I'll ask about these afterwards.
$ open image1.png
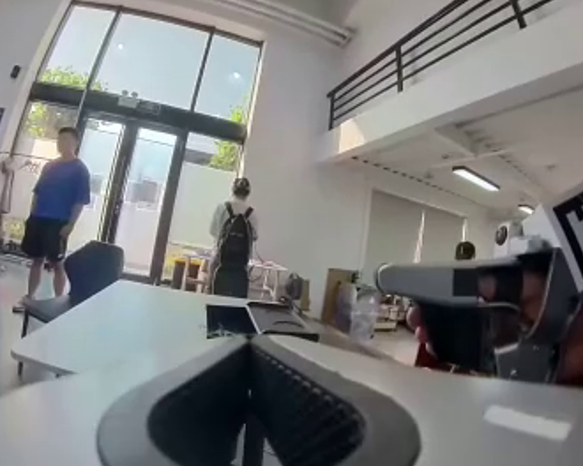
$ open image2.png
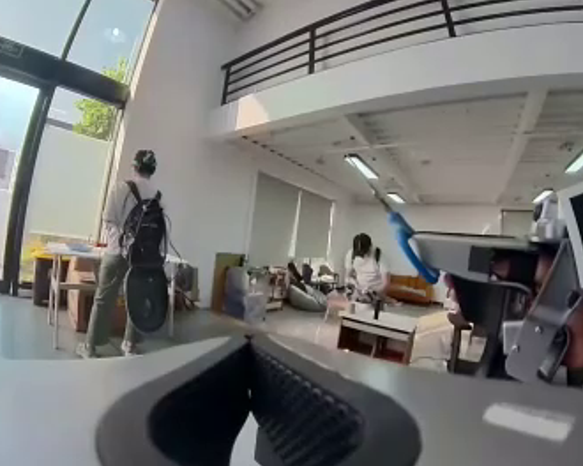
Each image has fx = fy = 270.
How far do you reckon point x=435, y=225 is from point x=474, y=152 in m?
2.47
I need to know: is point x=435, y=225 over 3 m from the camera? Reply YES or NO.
YES
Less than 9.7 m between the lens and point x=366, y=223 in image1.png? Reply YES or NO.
YES
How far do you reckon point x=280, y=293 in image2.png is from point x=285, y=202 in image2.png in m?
1.82
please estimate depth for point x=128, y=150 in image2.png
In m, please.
2.68
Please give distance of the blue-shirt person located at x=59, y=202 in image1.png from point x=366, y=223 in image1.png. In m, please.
4.43
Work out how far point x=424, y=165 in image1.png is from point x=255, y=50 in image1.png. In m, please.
3.50
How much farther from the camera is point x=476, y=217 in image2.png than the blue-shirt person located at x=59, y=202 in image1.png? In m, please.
3.61
